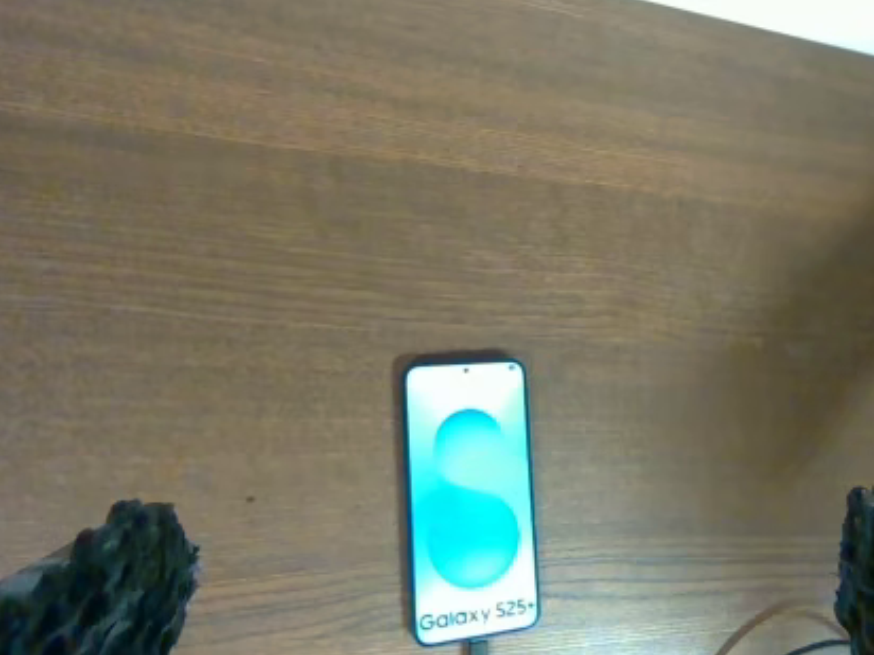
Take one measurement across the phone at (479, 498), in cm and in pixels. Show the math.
Real size ≈ 7.4 cm
Edge pixels: (409, 502), (531, 496)
Size in pixels = sqrt((531 - 409)^2 + (502 - 496)^2) = 122 px
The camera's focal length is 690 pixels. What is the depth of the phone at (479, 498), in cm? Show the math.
Distance = focal length * real size / size in pixels = 690 * 7.4 / 122 = 41.9 cm
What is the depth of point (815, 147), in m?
0.547
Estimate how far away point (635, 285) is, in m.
0.472
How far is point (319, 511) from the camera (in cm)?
38.2
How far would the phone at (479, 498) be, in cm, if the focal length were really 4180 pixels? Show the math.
Distance = focal length * real size / size in pixels = 4180 * 7.4 / 122 = 253.5 cm
